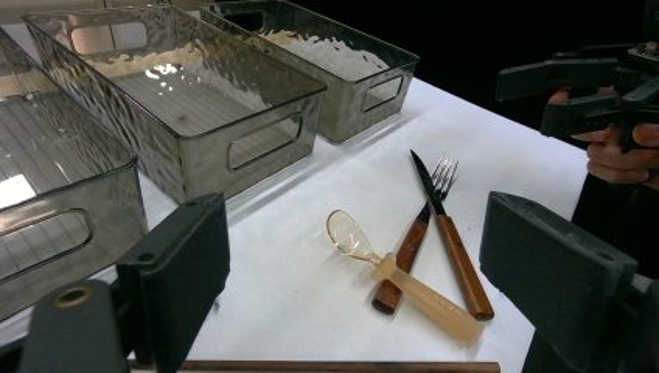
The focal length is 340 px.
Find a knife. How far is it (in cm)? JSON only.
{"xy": [479, 306], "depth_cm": 23.9}
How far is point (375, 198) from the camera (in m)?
0.326
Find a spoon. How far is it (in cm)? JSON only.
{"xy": [451, 317], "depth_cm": 22.9}
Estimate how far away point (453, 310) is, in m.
0.232
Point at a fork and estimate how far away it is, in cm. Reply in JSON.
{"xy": [386, 300], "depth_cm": 23.2}
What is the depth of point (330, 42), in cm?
50.7
